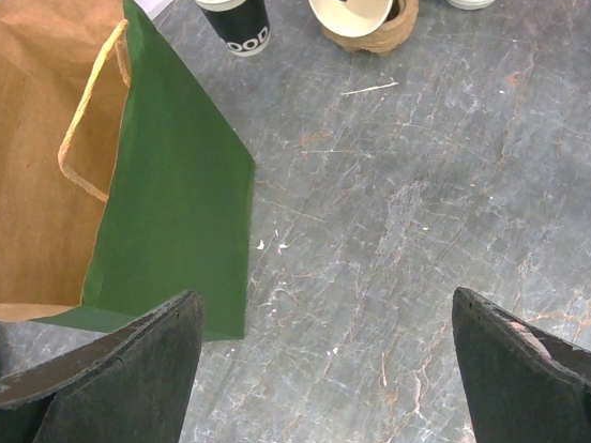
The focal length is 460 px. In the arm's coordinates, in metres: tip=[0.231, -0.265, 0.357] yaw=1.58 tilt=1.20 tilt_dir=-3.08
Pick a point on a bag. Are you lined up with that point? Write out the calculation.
Bag: pixel (76, 223)
Where the gripper would land, going straight down: (377, 363)
Gap right in the image ≈ -0.250 m
Gap up in the image ≈ 0.112 m
Image right, in the arm's axes = (cos(yaw), sin(yaw)) = (cos(1.58), sin(1.58)) = (-0.009, 1.000)
Image up, in the arm's axes = (-sin(yaw), cos(yaw)) = (-1.000, -0.009)
Move = gap right × image right + gap up × image up = -0.250 × (-0.009, 1.000) + 0.112 × (-1.000, -0.009) = (-0.110, -0.251) m
New position = tip + move = (0.231, -0.265) + (-0.110, -0.251) = (0.121, -0.516) m
Distance to move = √((-0.110)² + (-0.251)²) = 0.274 m
Lined up (within 0.02 m)? 0.274 ≥ 0.02, so no
